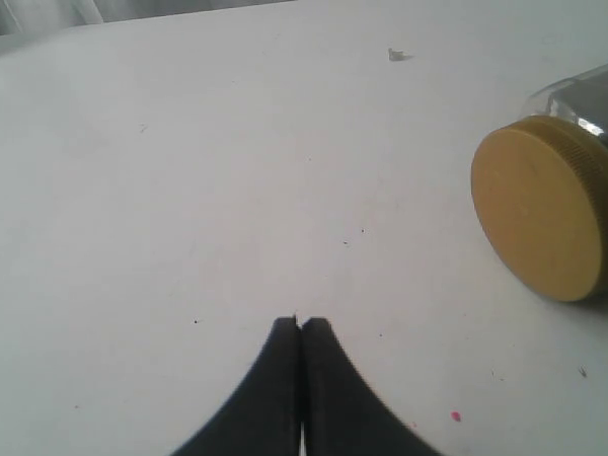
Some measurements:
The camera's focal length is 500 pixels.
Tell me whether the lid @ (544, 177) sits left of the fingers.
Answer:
No.
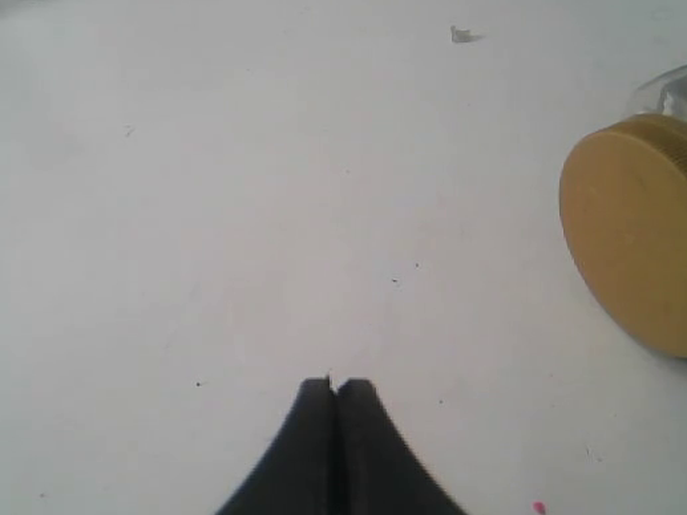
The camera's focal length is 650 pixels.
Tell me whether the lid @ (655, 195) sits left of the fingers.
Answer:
No.
